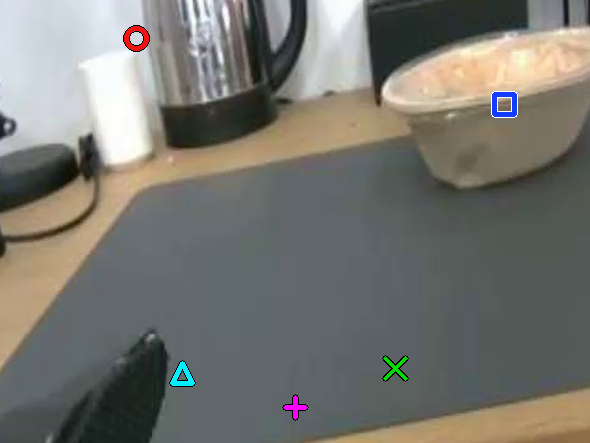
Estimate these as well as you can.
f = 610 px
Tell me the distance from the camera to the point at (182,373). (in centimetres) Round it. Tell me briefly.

Roughly 33 cm from the viewpoint.

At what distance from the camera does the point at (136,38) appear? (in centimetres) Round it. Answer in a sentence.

That's 89 cm.

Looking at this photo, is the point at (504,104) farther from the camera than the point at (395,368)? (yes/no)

Yes.

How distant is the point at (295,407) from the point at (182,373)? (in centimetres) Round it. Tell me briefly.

Straight line: 8 cm.

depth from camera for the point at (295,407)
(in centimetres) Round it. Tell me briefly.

Close to 29 cm.

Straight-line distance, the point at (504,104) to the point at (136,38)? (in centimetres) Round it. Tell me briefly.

Close to 61 cm.

